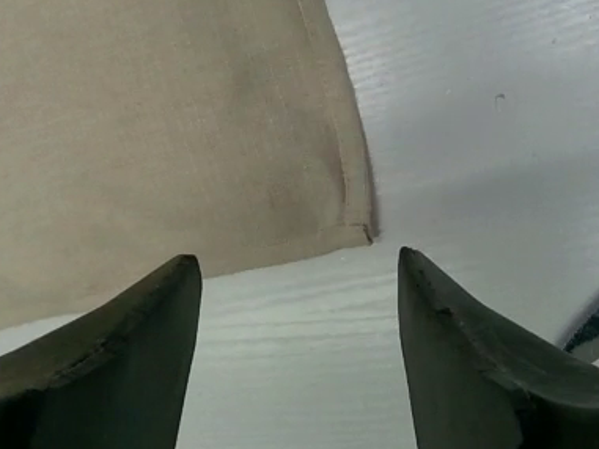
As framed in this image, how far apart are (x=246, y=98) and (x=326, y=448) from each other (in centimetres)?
14.8

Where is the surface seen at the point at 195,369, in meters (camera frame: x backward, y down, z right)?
(-0.278, 0.063, -0.045)

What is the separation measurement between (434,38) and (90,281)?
185mm

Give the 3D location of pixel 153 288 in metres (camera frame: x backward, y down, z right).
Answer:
(-0.119, 0.012, -0.027)

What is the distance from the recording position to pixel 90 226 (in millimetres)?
280

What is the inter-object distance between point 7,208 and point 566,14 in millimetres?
253

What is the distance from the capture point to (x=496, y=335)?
0.303ft

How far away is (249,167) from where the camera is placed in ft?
0.810

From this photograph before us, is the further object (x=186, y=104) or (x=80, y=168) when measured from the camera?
(x=80, y=168)

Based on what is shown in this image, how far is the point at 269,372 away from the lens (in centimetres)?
26.5

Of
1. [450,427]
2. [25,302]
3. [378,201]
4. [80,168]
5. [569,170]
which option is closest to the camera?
[450,427]

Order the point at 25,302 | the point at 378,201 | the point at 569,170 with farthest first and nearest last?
the point at 25,302 → the point at 378,201 → the point at 569,170

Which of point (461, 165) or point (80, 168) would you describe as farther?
point (80, 168)

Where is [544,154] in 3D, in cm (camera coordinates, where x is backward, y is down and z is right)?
(-20.7, -2.4, 8.3)

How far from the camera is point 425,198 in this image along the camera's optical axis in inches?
8.87

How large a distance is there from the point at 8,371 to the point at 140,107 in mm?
191

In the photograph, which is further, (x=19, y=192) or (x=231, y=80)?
(x=19, y=192)

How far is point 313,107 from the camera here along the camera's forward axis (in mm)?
232

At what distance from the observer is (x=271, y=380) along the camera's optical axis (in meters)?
0.266

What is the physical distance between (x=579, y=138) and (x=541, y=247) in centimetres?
3.9

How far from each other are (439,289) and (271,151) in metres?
0.139

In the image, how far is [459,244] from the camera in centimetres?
22.5

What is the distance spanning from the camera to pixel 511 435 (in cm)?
6.2
